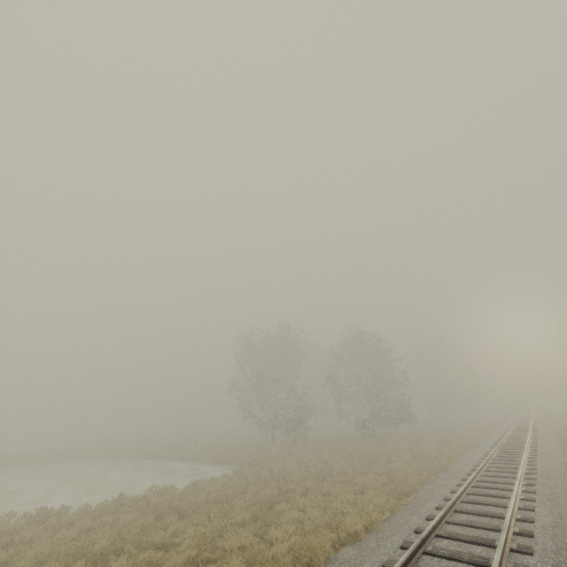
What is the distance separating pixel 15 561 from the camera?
8.39 m

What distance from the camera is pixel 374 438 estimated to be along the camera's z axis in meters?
30.0

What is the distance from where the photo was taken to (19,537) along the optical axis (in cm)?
951

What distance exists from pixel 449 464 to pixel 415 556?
1277cm

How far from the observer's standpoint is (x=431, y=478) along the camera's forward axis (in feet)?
43.8

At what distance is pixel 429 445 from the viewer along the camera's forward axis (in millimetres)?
23547

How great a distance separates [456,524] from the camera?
25.8 ft

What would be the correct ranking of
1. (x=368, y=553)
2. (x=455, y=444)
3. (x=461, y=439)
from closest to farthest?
(x=368, y=553), (x=455, y=444), (x=461, y=439)

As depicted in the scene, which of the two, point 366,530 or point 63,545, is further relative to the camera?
point 63,545

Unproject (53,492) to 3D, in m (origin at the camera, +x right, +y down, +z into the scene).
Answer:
(-15.50, 14.06, 19.11)

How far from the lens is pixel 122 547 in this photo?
27.7 feet

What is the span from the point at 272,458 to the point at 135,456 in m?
19.2

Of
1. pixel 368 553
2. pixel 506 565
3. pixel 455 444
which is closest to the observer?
pixel 506 565

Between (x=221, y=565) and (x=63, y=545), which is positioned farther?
(x=63, y=545)

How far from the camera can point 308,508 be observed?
1088 cm

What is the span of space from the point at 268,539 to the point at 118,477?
20.2m

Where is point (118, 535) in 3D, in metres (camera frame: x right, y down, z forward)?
(-5.69, 8.68, 9.77)

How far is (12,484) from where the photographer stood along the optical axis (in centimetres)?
2244

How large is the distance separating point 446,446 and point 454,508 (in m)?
18.8

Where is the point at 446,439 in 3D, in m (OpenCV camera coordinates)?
(15.12, 14.46, 26.22)

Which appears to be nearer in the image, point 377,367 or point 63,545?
point 63,545
